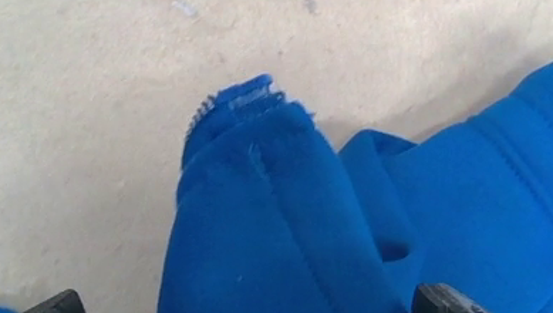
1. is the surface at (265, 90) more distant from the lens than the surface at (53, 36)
No
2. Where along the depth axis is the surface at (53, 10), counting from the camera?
9 in
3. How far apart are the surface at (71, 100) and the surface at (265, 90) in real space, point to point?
4 in
